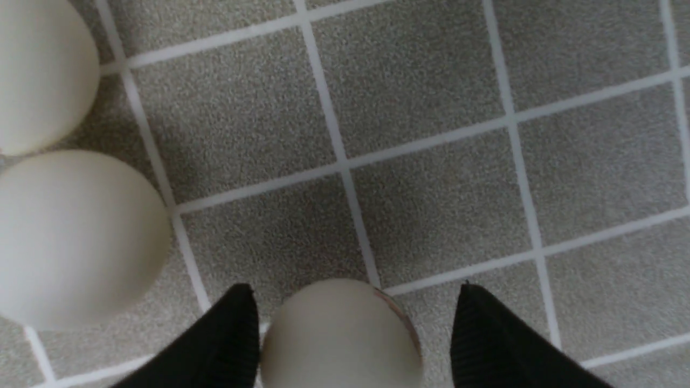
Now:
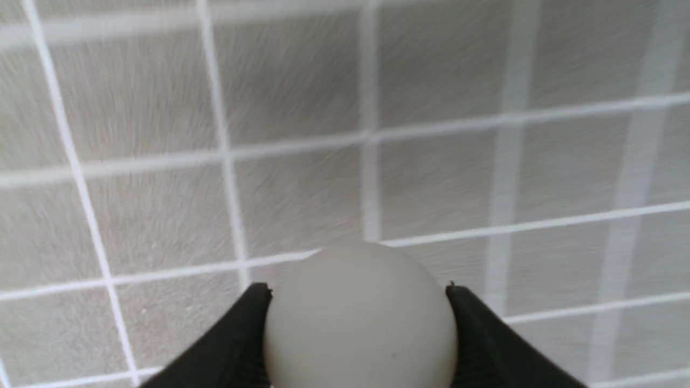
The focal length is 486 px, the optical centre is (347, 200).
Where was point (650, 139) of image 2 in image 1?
out of view
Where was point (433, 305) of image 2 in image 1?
moved
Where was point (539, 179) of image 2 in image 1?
out of view
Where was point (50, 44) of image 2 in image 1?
out of view
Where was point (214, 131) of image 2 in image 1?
out of view
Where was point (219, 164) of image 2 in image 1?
out of view
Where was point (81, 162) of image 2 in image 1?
out of view
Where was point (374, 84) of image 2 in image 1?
out of view
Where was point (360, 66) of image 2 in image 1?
out of view
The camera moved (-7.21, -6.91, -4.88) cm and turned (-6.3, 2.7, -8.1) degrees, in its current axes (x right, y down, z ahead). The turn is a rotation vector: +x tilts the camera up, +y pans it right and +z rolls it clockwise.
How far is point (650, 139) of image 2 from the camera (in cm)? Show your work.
Same point in image 1: out of view, so can't triangulate
Depth by eye ≈ 15.7 cm
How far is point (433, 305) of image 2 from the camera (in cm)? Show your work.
Same point in image 1: it moved, so can't triangulate
Depth by eye ≈ 10.1 cm
